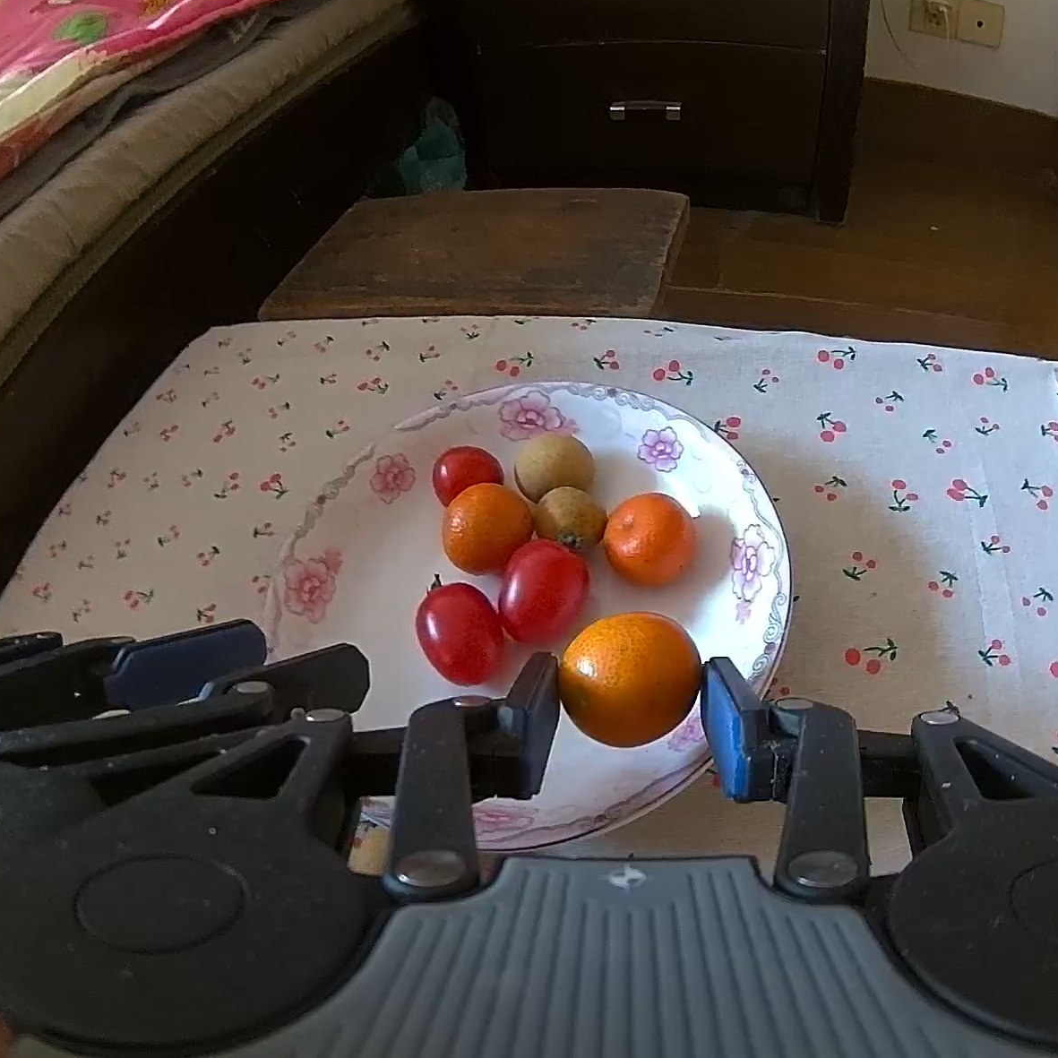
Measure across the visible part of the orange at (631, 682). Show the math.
Real size ≈ 2.8 cm
Edge pixels: (609, 616), (651, 742)
Apparent size = √((651 - 609)² + (742 - 616)²) = 133 px
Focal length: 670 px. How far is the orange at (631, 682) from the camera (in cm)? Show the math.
Depth = focal length · real size / apparent size = 670 · 2.8 / 133 = 14.1 cm
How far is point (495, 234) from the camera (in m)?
0.42
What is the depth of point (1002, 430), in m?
0.28
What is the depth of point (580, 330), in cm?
34.2
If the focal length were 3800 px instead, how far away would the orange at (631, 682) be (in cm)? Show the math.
Depth = focal length · real size / apparent size = 3800 · 2.8 / 133 = 80.0 cm
